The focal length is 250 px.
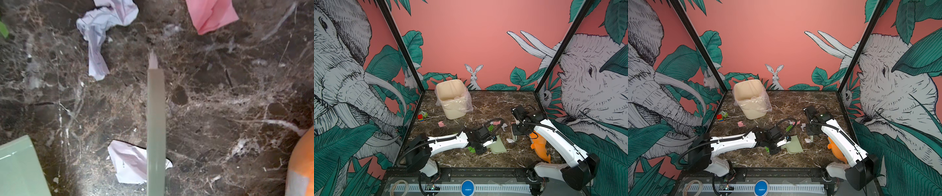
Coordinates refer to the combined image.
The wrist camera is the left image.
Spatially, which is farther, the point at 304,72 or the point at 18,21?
the point at 304,72

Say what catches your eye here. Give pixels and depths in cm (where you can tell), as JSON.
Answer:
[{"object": "paper scraps", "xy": [108, 13], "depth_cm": 21.8}, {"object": "table", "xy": [223, 108], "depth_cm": 24.5}, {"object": "brush", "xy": [155, 139]}]

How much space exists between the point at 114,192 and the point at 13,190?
0.298 ft

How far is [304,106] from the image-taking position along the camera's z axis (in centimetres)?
25.2

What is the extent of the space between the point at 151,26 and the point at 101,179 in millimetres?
143

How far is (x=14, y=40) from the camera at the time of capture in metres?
0.230

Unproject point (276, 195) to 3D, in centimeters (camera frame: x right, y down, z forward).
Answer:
(12.9, 9.9, 25.2)

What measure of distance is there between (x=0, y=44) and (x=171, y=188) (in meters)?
0.201

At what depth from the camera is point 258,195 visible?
9.87 inches

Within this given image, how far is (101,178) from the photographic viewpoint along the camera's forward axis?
0.237 m

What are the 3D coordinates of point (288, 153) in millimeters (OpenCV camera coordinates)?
(136, 55, 252)

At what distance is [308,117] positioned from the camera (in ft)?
0.829

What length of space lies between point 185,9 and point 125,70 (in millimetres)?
74

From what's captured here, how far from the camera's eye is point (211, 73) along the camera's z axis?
24.4 cm

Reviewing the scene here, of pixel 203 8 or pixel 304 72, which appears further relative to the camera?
pixel 304 72

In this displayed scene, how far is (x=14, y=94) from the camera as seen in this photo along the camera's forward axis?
0.754 feet

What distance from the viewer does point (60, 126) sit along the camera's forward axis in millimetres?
234
